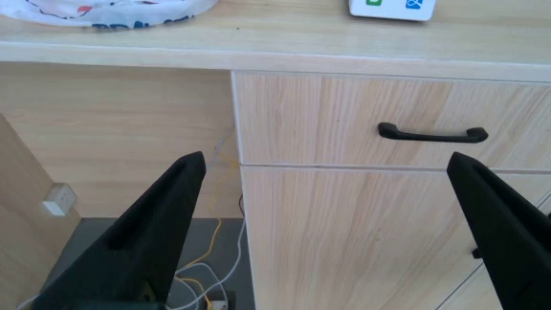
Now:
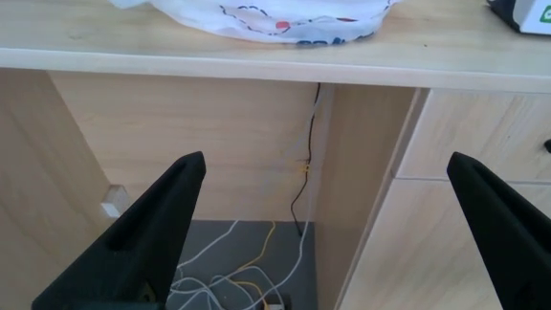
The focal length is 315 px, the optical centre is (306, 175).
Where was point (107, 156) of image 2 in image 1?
[45, 153]
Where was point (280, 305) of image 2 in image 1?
[224, 301]
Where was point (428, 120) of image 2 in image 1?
[244, 102]
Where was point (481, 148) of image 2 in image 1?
[315, 133]
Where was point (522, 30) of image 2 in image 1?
[353, 13]
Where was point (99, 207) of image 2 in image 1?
[41, 205]
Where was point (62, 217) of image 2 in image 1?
out of view
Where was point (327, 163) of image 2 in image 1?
hidden
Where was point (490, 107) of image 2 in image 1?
[301, 89]
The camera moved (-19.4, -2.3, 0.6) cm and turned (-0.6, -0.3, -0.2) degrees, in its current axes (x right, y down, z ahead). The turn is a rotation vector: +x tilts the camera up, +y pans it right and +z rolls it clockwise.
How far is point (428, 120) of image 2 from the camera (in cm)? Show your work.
Same point in image 1: (244, 102)
Lens distortion: small
Corrected for the turn = (244, 102) rotated by (0.6, 0.3, 0.2) degrees = (246, 98)
Shift in x = 246 − 428 = -182 px
Pixels from centre = 246 − 306 = -60 px
Depth = (focal length × move right − pixels from centre × move ahead) / shift = (315 × (-19.4) − (-60) × 0.6) / (-182) = (-6111 − (-36)) / (-182) = -6075 / (-182) = 33.4 cm
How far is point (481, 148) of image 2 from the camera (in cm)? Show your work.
Same point in image 1: (315, 133)
Lens distortion: small
Corrected for the turn = (315, 133) rotated by (0.6, 0.3, 0.2) degrees = (317, 130)
Shift in x = 317 − 481 = -164 px
Pixels from centre = 317 − 306 = 11 px
Depth = (focal length × move right − pixels from centre × move ahead) / shift = (315 × (-19.4) − 11 × 0.6) / (-164) = (-6111 − 6.6) / (-164) = -6117.6 / (-164) = 37.3 cm
